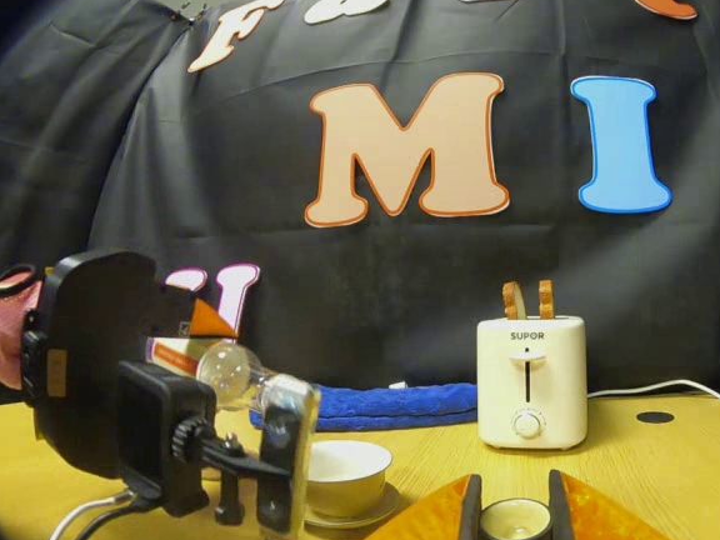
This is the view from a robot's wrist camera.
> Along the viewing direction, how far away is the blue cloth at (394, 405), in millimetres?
567 millimetres or so.
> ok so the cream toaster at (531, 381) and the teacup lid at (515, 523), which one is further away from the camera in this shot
The cream toaster, it's more distant.
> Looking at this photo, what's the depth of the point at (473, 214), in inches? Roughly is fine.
28 inches from the camera.
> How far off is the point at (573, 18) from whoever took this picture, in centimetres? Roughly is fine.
68 centimetres from the camera.
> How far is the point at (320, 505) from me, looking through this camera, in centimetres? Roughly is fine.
Estimated at 26 centimetres.
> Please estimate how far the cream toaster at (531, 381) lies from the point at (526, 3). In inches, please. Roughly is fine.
Roughly 39 inches.
